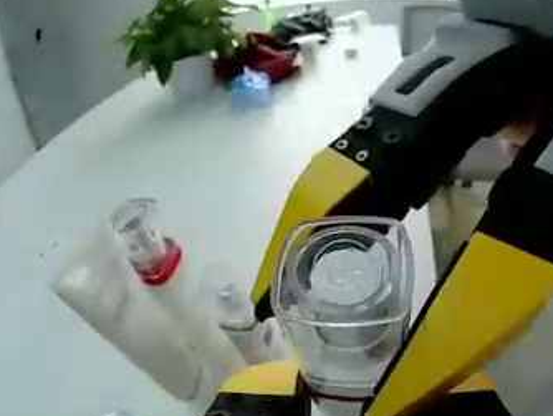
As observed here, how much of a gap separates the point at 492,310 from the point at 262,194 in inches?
18.21

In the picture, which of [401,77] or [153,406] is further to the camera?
[153,406]

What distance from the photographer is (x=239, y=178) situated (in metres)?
0.560

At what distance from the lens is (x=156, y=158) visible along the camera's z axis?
69.0cm

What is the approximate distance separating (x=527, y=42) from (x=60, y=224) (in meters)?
0.700

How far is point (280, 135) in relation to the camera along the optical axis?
2.171ft

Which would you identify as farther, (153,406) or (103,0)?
(103,0)

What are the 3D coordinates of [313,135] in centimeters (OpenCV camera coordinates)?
(6.7, -13.4, 63.4)

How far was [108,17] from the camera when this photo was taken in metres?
2.144

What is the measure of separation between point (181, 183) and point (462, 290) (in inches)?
22.34

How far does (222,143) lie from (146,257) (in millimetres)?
481

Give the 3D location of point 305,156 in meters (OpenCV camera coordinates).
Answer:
(0.047, -0.085, 0.575)

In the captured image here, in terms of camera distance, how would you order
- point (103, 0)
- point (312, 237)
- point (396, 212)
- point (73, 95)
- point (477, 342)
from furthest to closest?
1. point (73, 95)
2. point (103, 0)
3. point (396, 212)
4. point (312, 237)
5. point (477, 342)

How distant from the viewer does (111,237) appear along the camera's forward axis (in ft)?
0.649

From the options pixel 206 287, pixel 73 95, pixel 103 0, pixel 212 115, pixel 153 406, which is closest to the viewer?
pixel 206 287

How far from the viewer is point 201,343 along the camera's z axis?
277 millimetres

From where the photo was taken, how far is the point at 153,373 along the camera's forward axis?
21.7 centimetres

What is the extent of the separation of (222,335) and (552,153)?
295mm

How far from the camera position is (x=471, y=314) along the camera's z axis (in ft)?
0.186

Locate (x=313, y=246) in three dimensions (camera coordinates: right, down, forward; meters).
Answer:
(0.008, 0.008, 0.076)

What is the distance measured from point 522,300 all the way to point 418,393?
1.07 inches

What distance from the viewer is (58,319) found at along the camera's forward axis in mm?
385
